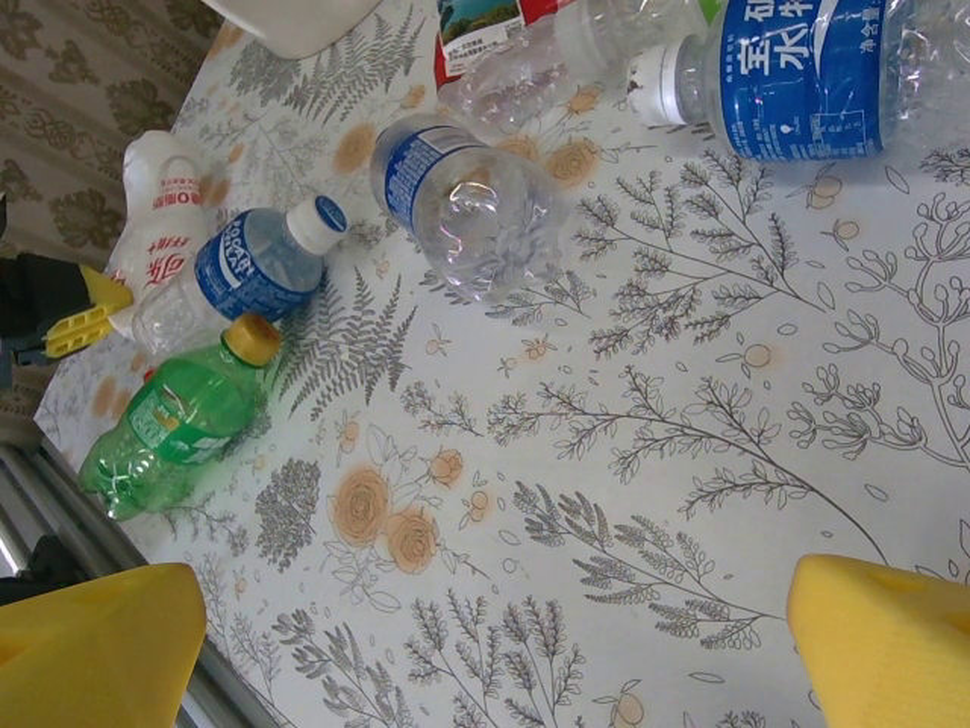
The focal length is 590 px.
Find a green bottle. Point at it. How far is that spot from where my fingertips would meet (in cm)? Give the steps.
Where the fingertips would meet: pixel (496, 589), depth: about 9.3 cm
Green bottle: pixel (197, 402), depth: about 34.3 cm
Ahead = object depth - fingertip depth = 34.3 - 9.3 = 25.0 cm
Right of the fingertips: about -17.1 cm
Down from the fingertips: about -1.3 cm
Distance = sqrt(ahead^2 + right^2 + down^2) = sqrt(25.0^2 + (-17.1)^2 + (-1.3)^2) = 30.3 cm
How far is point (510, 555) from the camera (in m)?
0.25
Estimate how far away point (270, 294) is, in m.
0.35
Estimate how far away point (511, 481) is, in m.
0.26
